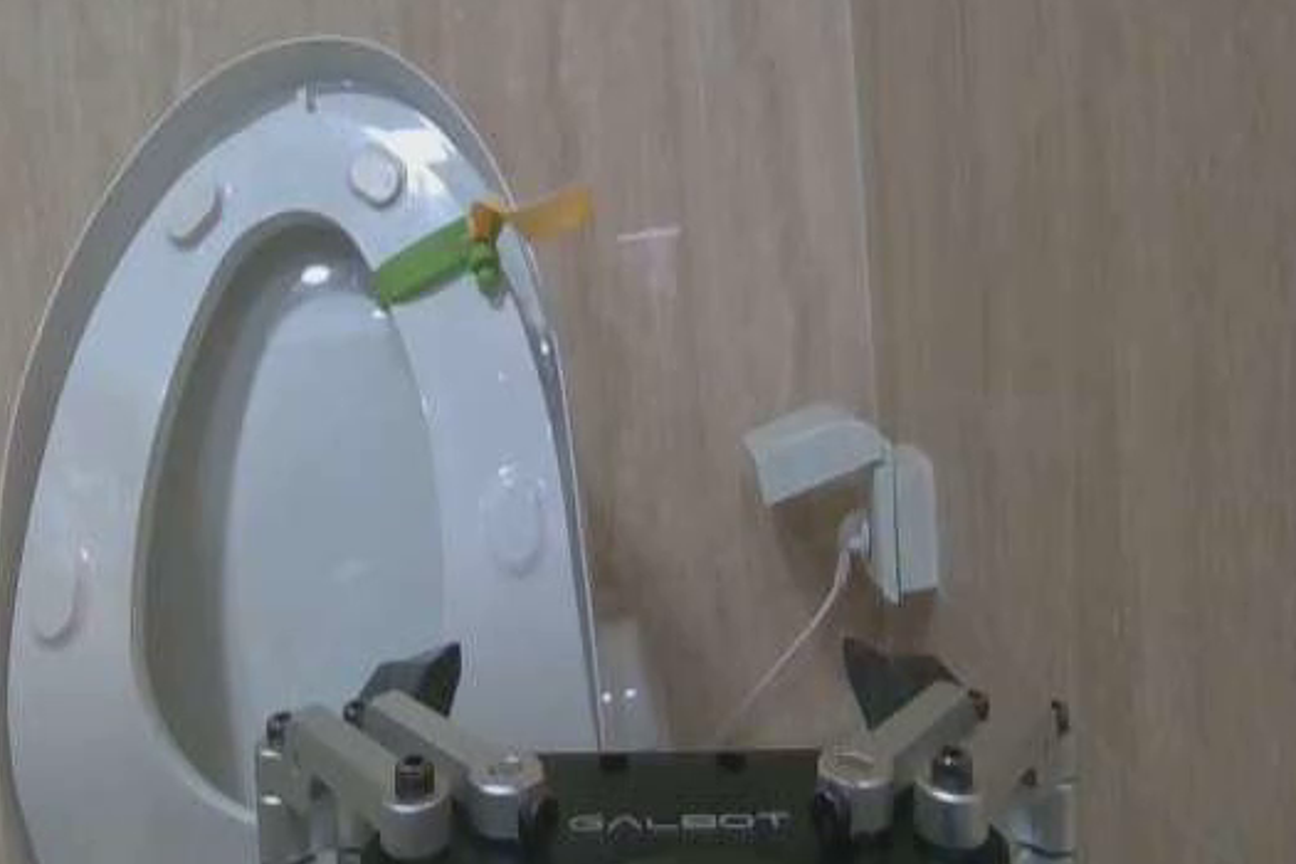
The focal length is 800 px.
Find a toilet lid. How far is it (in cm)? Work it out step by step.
Pixel: (280, 482)
Edges: (0, 521), (567, 442)
Apparent size = sqrt((567 - 0)^2 + (521 - 442)^2) = 572 px
Physical size ≈ 37.9 cm
Depth = focal length * physical size / apparent size = 800 * 37.9 / 572 = 53.0 cm
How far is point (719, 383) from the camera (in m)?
0.865
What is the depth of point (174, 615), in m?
0.544
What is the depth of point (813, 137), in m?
0.845
